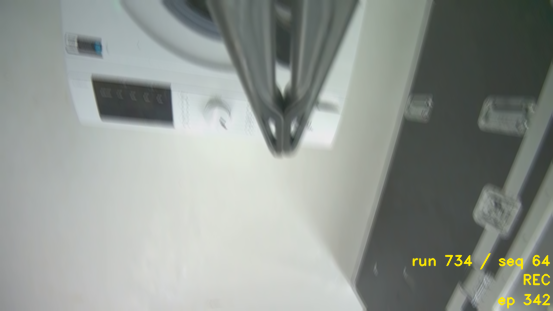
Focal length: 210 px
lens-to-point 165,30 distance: 41 cm
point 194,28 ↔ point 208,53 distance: 5 cm
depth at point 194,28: 42 cm
